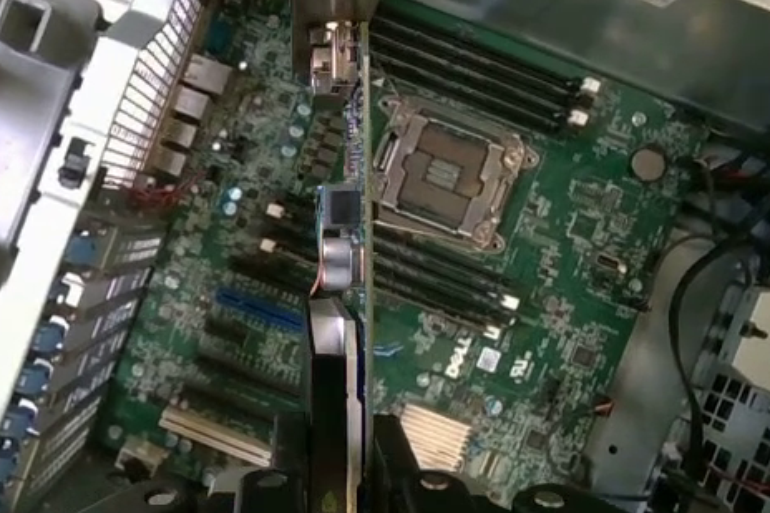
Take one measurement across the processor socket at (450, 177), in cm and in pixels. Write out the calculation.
True span: about 7.2 cm
Opposite edges: (435, 230), (469, 116)
Apparent span = sqrt((469 - 435)^2 + (230 - 116)^2) = 119 px
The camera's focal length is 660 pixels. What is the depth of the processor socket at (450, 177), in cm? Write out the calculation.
Depth = focal length * true span / apparent span = 660 * 7.2 / 119 = 39.9 cm
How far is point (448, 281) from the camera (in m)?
0.394
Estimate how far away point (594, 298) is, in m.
0.395
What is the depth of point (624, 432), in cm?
40.5
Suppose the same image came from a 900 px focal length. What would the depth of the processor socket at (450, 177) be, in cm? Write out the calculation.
Depth = focal length * true span / apparent span = 900 * 7.2 / 119 = 54.5 cm
